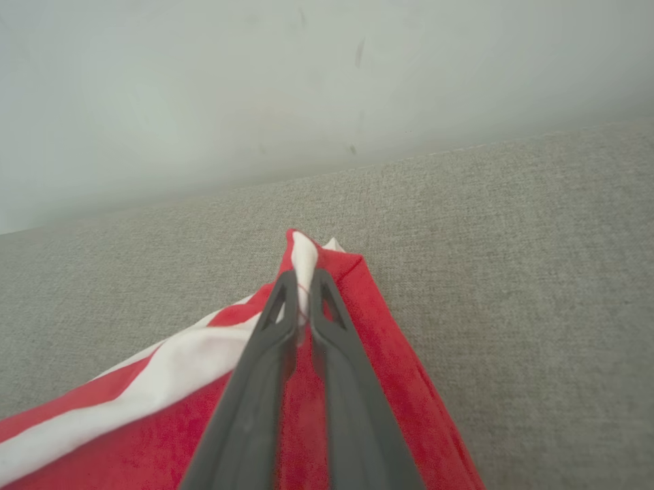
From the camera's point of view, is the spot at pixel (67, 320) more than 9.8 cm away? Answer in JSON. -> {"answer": true}
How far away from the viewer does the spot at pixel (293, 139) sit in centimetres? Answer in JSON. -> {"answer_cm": 32.5}
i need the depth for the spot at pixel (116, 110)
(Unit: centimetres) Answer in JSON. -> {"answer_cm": 32.2}
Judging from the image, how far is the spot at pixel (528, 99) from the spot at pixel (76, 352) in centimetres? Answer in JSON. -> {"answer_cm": 35.3}
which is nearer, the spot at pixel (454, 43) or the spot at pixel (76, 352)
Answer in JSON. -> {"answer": "spot at pixel (76, 352)"}
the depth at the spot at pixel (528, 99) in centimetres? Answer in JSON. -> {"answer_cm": 26.9}
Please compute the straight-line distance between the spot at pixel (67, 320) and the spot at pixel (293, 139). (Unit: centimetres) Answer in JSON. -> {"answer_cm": 23.5}
